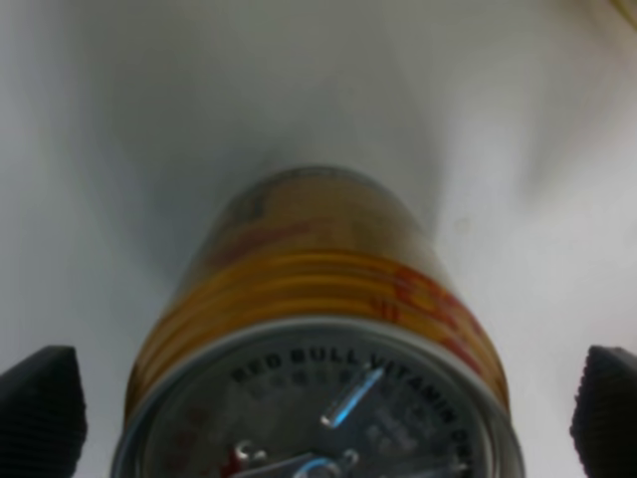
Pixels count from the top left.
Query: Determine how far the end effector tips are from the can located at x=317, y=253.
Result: about 4.5 centimeters
